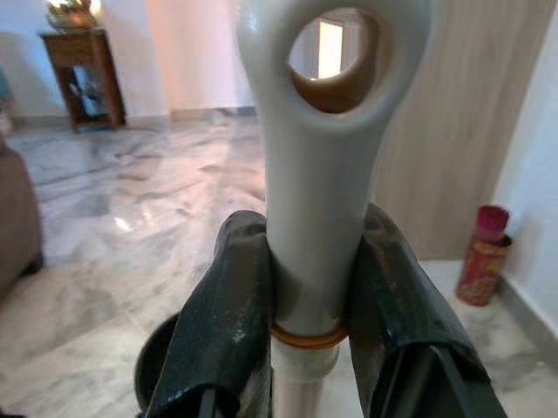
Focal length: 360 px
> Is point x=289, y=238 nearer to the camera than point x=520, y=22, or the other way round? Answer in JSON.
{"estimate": "point x=289, y=238"}
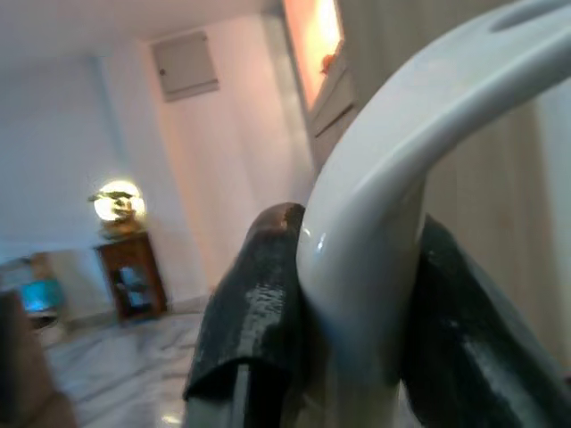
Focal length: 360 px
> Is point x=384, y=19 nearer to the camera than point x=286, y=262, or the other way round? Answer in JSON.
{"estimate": "point x=286, y=262"}
